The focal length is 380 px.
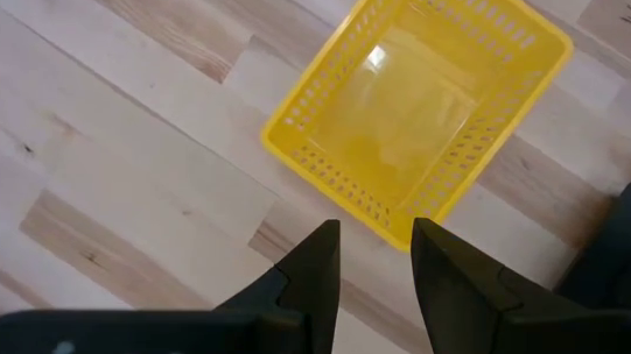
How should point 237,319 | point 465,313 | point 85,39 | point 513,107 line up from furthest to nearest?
1. point 85,39
2. point 513,107
3. point 465,313
4. point 237,319

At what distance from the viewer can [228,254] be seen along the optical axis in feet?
0.94

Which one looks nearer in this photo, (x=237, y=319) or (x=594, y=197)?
(x=237, y=319)

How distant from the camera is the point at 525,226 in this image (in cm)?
26.3

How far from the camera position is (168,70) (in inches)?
11.25

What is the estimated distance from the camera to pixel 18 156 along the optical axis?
301 mm

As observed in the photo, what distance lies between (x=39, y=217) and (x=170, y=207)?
104 millimetres

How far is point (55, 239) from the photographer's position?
0.30m

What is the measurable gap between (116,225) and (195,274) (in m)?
0.07

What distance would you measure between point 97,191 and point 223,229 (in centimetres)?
10.0

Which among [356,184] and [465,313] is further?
[356,184]

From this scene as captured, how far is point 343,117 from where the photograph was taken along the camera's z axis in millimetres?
274

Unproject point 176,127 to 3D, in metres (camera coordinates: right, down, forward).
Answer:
(-0.102, -0.036, 0.287)

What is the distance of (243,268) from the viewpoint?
28.7 centimetres

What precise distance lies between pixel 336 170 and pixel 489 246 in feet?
0.40

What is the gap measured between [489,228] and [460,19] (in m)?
0.15

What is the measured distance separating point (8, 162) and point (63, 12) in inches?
4.75

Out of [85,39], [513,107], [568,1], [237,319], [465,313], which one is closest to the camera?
[237,319]

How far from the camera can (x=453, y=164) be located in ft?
0.80

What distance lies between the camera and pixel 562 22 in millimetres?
255

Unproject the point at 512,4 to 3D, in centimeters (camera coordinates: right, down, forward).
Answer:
(11.0, -9.7, 20.4)

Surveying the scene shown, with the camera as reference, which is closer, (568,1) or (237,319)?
(237,319)

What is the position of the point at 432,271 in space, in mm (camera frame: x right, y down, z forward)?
(27, 22, 86)
